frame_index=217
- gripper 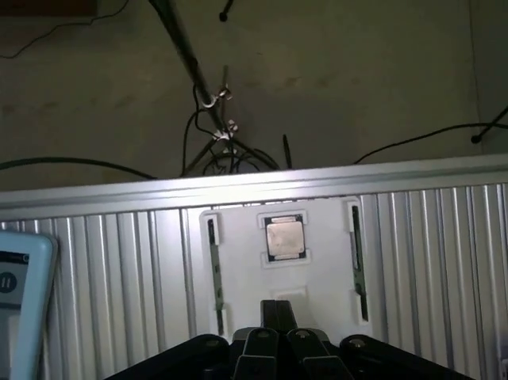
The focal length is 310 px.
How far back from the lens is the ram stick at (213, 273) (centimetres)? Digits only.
35.7
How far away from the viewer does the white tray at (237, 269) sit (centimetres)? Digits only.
37.9
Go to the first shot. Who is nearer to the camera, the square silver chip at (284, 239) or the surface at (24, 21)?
square silver chip at (284, 239)
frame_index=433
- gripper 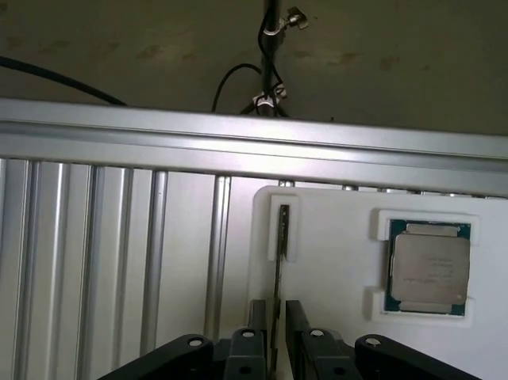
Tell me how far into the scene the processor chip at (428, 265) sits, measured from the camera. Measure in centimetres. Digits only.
17.3
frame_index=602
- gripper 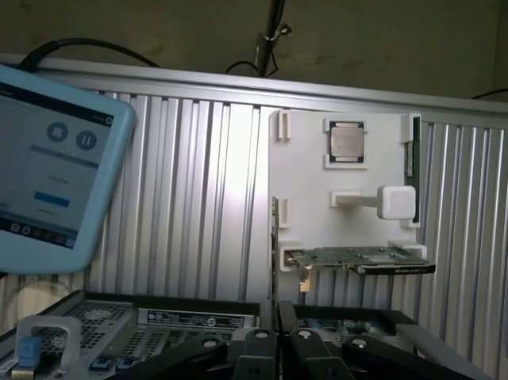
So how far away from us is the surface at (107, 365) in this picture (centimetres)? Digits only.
25.3
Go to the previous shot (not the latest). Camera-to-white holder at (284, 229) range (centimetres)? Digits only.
16.7
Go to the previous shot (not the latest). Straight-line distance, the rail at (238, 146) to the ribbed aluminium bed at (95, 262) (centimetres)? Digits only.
11.6
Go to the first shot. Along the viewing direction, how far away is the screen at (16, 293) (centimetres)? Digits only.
34.9
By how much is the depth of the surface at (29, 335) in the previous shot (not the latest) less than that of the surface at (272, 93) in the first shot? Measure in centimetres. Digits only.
106.5
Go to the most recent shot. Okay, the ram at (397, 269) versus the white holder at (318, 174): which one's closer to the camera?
ram
